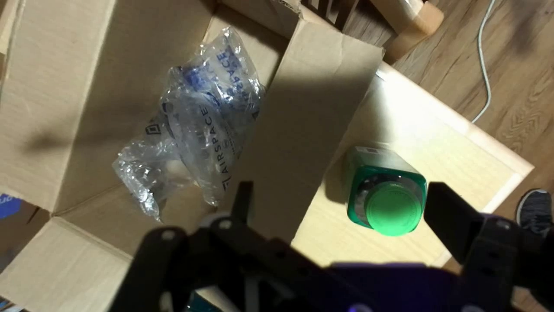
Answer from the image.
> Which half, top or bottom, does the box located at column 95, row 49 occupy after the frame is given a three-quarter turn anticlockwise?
top
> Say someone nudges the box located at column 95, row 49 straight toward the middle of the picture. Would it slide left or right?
right
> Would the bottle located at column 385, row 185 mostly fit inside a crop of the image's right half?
yes
